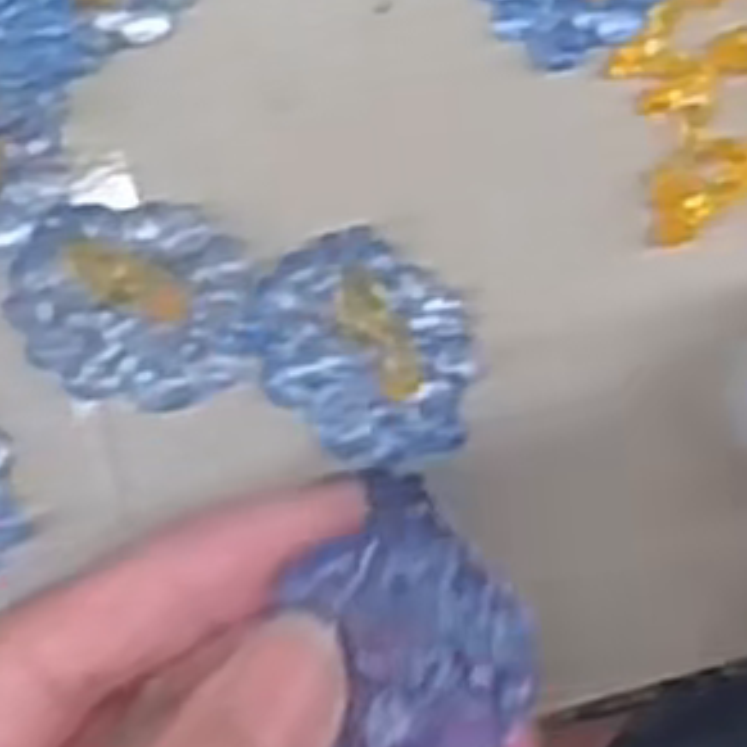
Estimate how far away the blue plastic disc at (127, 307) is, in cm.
29.6
